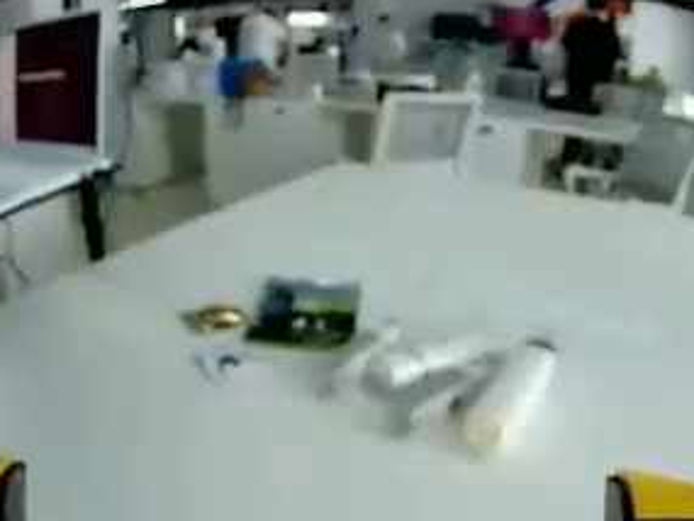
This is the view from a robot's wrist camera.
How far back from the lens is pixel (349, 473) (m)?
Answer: About 0.360 metres.
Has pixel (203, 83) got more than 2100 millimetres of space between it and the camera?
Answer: yep
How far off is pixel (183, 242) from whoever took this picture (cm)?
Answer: Estimated at 79.1 centimetres.
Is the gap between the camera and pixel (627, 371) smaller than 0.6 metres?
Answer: yep
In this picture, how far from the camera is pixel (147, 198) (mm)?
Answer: Maybe 3461 millimetres.
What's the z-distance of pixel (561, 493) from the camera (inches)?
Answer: Close to 13.1 inches.
